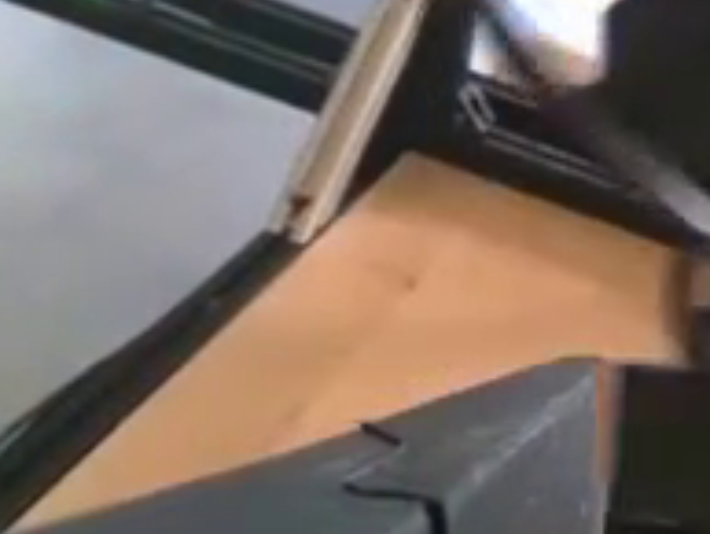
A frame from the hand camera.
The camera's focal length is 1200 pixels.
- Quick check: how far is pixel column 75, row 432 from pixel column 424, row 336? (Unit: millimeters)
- 142 millimeters
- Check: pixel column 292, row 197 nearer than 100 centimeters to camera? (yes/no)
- yes
